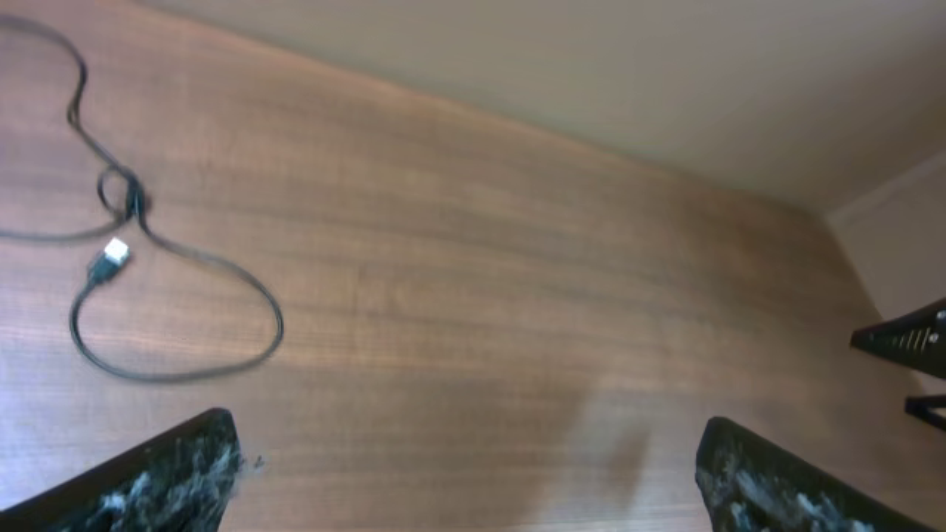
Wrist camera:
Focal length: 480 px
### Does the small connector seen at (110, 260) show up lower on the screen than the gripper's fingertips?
no

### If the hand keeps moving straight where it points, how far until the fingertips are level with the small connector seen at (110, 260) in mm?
256 mm

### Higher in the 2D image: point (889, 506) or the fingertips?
the fingertips

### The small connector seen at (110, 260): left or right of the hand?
left

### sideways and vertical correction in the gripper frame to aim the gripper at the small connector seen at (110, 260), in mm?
left: 277 mm; down: 83 mm

